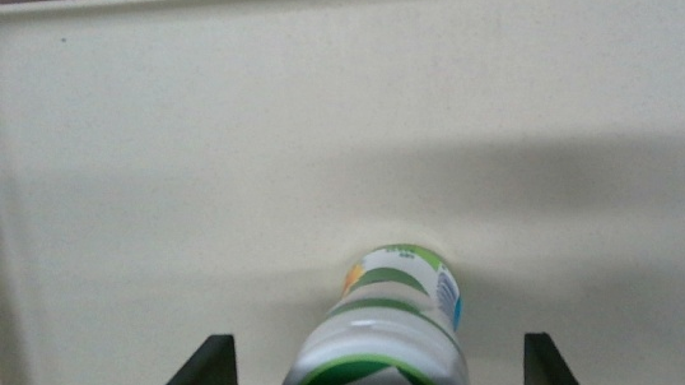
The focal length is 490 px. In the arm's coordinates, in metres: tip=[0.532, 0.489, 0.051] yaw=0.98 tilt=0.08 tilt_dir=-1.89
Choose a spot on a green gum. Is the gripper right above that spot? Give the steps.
Green gum: at (377, 384)
Spot straight below the gripper: (382, 337)
Offset right in the picture ≈ 0.004 m
Offset up in the picture ≈ 0.005 m (measured in the arm's xy plane; from this camera angle, the point appears below the landing spot)
Picture right, in the arm's axes = (cos(yaw), sin(yaw)) = (cos(0.98), sin(0.98)) = (0.557, 0.830)
Picture up, in the arm's axes = (-sin(yaw), cos(yaw)) = (-0.830, 0.557)
Move = offset right · picture right + offset up · picture up = 0.004 · (0.557, 0.830) + 0.005 · (-0.830, 0.557) = (-0.002, 0.006) m
New position = tip + move = (0.532, 0.489) + (-0.002, 0.006) = (0.530, 0.495) m
Length of the move = √((-0.002)² + 0.006²) = 0.006 m
Lined up (within 0.02 m)? 0.006 < 0.02, so yes
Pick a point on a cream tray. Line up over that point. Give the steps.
Cream tray: at (573, 117)
Spot straight below the gripper: (382, 337)
Offset right in the picture ≈ 0.071 m
Offset up in the picture ≈ 0.065 m
Picture right, in the arm's axes = (cos(yaw), sin(yaw)) = (cos(0.98), sin(0.98)) = (0.557, 0.830)
Picture up, in the arm's axes = (-sin(yaw), cos(yaw)) = (-0.830, 0.557)
Move = offset right · picture right + offset up · picture up = 0.071 · (0.557, 0.830) + 0.065 · (-0.830, 0.557) = (-0.014, 0.095) m
New position = tip + move = (0.532, 0.489) + (-0.014, 0.095) = (0.518, 0.584) m
Length of the move = √((-0.014)² + 0.095²) = 0.096 m
Lined up to begin with (within 0.02 m)? 0.096 ≥ 0.02, so no
